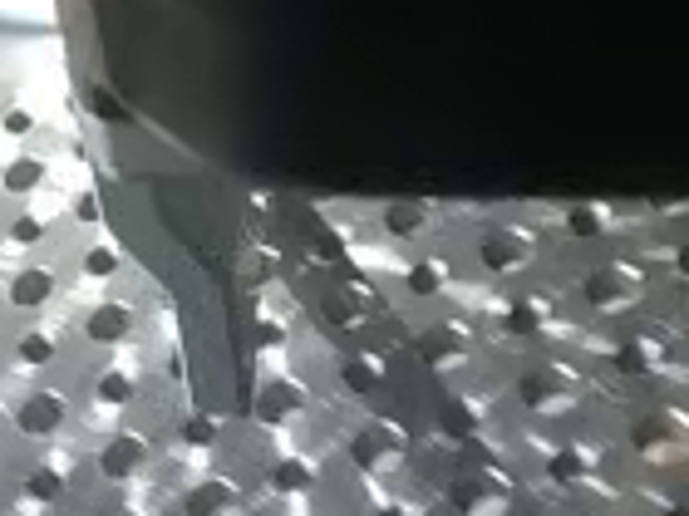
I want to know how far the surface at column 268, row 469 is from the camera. 239 millimetres
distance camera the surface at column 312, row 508 232 millimetres
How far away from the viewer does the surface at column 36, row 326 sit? 271 millimetres
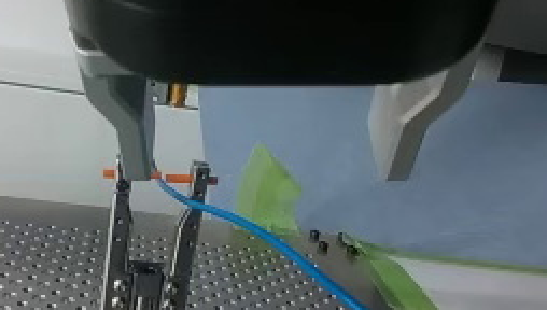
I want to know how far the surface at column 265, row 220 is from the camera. 694 millimetres
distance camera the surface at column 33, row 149 1063 millimetres
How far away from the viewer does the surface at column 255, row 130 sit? 983 millimetres
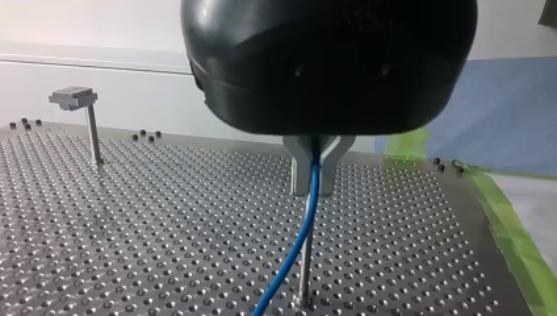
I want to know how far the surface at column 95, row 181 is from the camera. 551 millimetres
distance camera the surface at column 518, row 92 928 millimetres
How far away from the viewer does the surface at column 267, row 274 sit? 382 millimetres
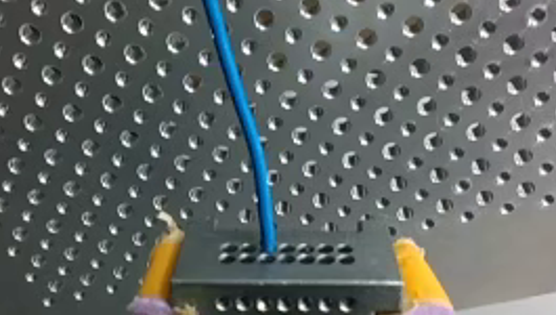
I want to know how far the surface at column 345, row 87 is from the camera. 288 millimetres
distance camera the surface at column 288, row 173 315 millimetres
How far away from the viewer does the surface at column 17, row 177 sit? 318 millimetres
